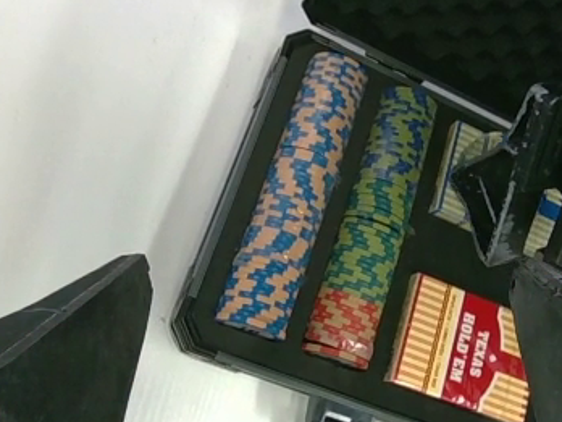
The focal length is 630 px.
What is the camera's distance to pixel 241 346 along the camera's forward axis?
341 millimetres

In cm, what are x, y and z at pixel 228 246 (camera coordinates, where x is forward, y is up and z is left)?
(35.2, -1.9, 2.8)

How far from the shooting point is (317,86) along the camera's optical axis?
0.376 meters

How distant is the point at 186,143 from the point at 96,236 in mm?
82

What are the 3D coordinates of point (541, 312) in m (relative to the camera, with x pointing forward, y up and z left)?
(0.125, -0.021, -0.053)

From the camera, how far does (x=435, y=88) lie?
0.414 meters

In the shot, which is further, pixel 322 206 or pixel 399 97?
pixel 399 97

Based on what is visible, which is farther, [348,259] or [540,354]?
[348,259]

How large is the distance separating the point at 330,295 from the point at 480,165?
111mm

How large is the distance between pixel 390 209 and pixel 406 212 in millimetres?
13

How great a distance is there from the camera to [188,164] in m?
0.408

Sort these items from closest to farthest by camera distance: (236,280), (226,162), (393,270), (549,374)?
(549,374)
(236,280)
(393,270)
(226,162)

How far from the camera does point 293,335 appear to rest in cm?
34.9

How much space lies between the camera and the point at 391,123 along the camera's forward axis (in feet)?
1.258

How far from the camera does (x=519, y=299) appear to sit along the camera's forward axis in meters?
0.141

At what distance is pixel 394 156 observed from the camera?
0.374 meters

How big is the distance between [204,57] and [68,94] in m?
0.091

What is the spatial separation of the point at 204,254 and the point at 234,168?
0.056 meters

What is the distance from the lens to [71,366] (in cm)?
11.0

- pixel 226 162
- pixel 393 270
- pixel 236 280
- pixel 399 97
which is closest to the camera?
pixel 236 280

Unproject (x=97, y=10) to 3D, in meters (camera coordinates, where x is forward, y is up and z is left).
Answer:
(0.414, 0.130, 0.119)

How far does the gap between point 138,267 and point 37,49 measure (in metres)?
0.299

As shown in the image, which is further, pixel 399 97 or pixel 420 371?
pixel 399 97
